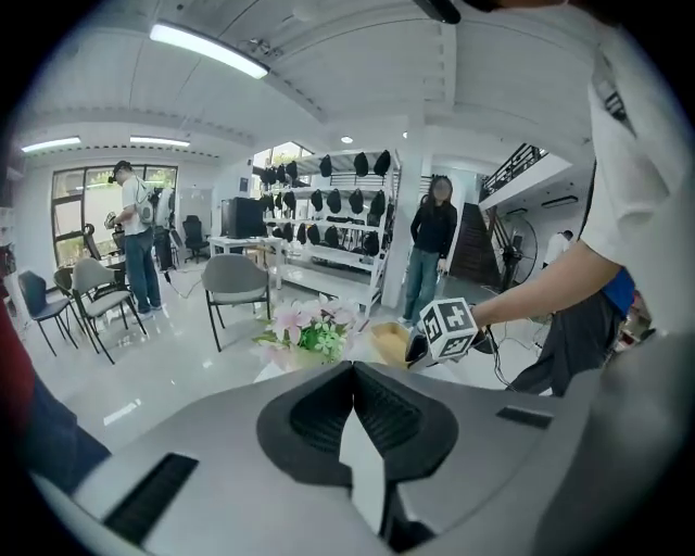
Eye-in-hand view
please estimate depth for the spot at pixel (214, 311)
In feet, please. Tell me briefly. Estimated at 5.2 ft.
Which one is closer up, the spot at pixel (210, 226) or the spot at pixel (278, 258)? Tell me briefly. The spot at pixel (278, 258), by the look of it.
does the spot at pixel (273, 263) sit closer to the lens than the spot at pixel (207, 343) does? no
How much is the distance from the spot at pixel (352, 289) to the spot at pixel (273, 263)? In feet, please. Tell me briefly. Approximately 6.1 ft.
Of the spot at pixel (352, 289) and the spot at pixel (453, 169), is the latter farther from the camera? yes
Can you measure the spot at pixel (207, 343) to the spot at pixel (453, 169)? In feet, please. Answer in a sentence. It comes to 28.4 ft.
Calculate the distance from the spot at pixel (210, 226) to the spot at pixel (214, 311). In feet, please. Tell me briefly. 11.1 ft
